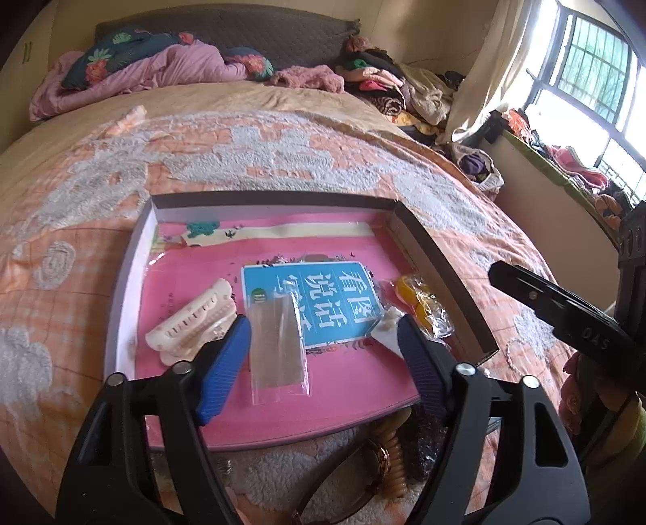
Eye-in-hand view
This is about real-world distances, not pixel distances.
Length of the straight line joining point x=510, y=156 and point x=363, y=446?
~78 inches
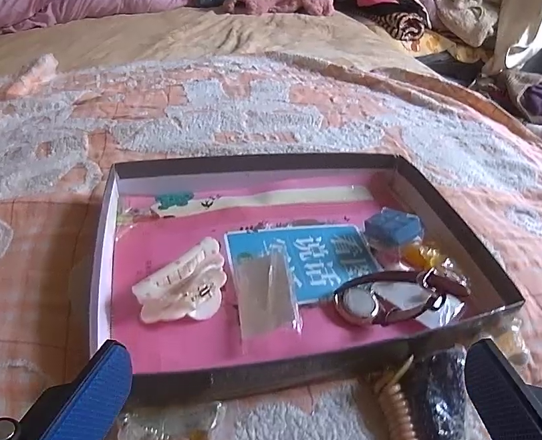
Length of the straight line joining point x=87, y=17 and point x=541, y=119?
~69 inches
